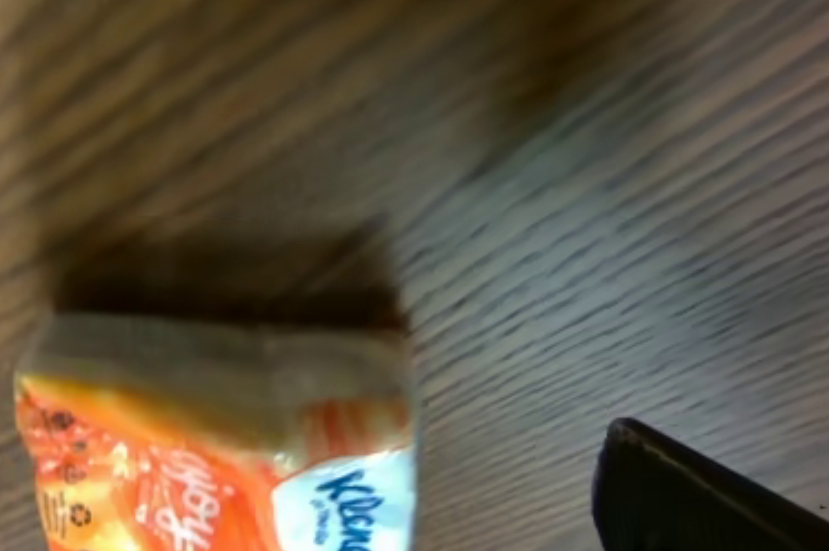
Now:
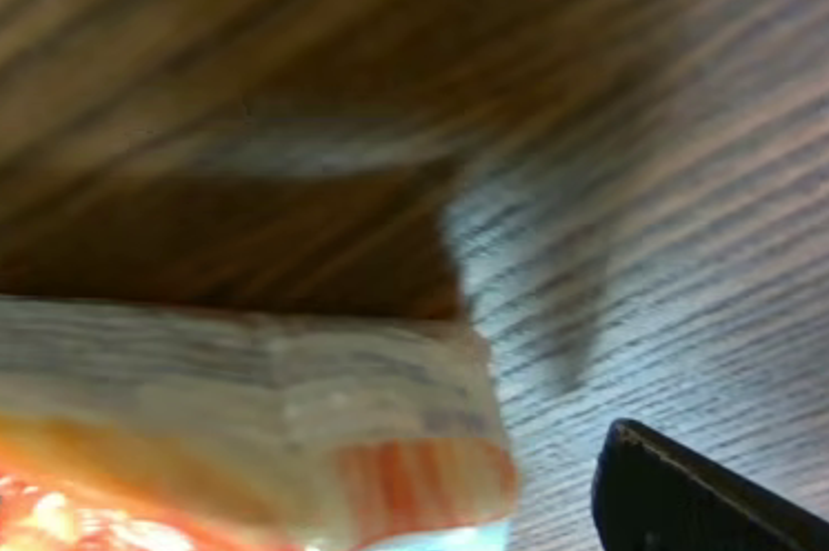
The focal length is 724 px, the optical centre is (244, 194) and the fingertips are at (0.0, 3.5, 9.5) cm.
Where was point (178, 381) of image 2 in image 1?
[201, 363]
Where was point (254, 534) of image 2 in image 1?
[243, 458]
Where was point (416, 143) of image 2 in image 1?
[355, 208]
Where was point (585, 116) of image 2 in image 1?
[462, 188]
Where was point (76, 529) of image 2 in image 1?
[136, 466]
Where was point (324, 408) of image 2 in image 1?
[295, 380]
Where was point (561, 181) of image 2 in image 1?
[453, 231]
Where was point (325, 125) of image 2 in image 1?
[295, 197]
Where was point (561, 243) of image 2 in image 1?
[460, 274]
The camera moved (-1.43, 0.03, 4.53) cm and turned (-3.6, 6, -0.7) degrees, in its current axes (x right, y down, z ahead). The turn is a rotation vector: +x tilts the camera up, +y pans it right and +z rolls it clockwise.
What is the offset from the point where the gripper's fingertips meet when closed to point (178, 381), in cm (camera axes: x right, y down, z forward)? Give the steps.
Same point in image 1: (201, 363)
Lens distortion: small
Without the rotation = (201, 363) rotated by (3.6, -6, 0.7) degrees = (123, 316)
Shift in y = 316 − 381 = -65 px
Pixels from centre = 316 − 194 = 122 px
Depth = (focal length × move down − pixels from centre × move ahead) / shift = (724 × 0.03 − 122 × 4.53) / (-65) = (21.72 − 552.66) / (-65) = -530.94 / (-65) = 8.2 cm
Right of the camera = (x − centre x) × depth / focal length = (178 − 244) × 8.2 / 724 = -0.7 cm
Down from the camera = (y − centre y) × depth / focal length = (381 − 194) × 8.2 / 724 = 2.1 cm
From the fingertips = (right, down, depth) − fingertips = (-0.7, 2.1, 8.2) − (0.0, 3.5, 9.5) = (-0.7, -1.4, -1.3) cm
If I closed now, would that point be between the fingertips? maybe
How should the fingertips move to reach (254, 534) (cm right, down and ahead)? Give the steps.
Same point in image 1: (243, 458)
Lens distortion: small
Without the rotation = (243, 458) rotated by (3.6, -6, 0.7) degrees = (165, 408)
Shift in y = 408 − 534 = -126 px
Pixels from centre = 408 − 194 = 214 px
Depth = (focal length × move down − pixels from centre × move ahead) / shift = (724 × 0.03 − 214 × 4.53) / (-126) = (21.72 − 969.42) / (-126) = -947.7 / (-126) = 7.5 cm
Right of the camera = (x − centre x) × depth / focal length = (254 − 244) × 7.5 / 724 = 0.1 cm
Down from the camera = (y − centre y) × depth / focal length = (534 − 194) × 7.5 / 724 = 3.5 cm
From the fingertips = (right, down, depth) − fingertips = (0.1, 3.5, 7.5) − (0.0, 3.5, 9.5) = (0.1, 0.0, -2.0) cm
If I closed now, would that point be between the fingertips? yes
